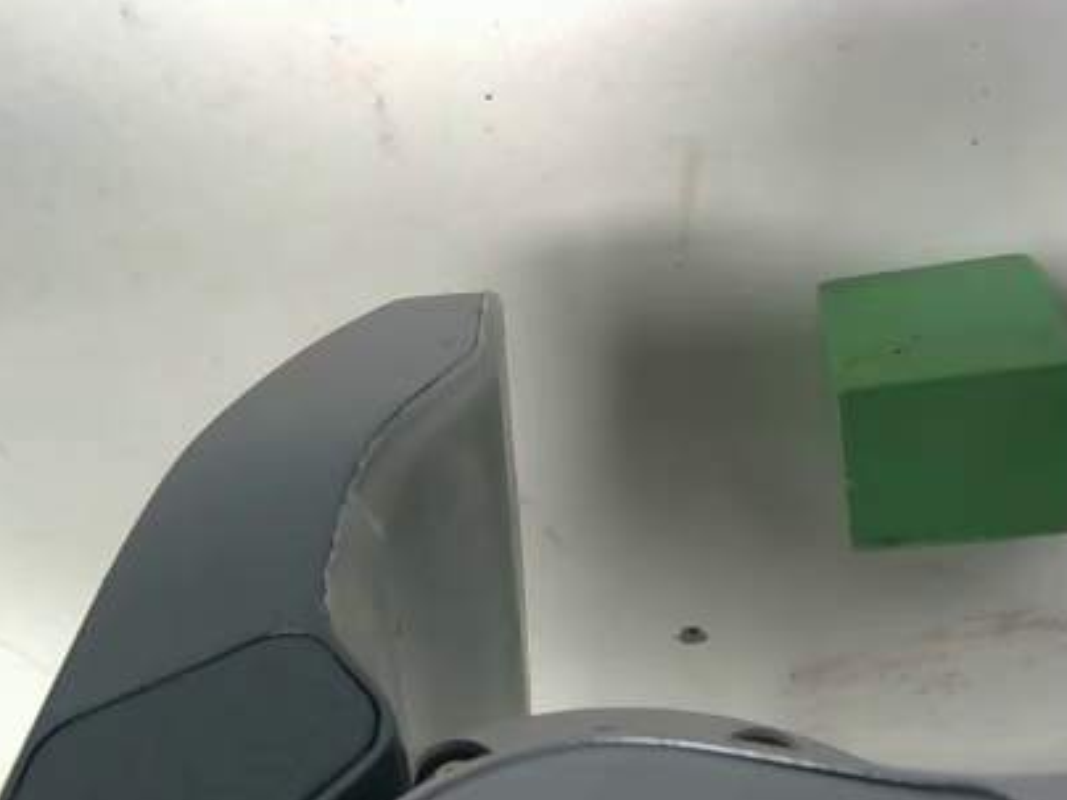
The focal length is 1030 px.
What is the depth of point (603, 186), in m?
0.209
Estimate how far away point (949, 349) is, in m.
0.185
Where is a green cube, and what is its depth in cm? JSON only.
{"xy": [954, 360], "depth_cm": 18.3}
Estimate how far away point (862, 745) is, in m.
0.295
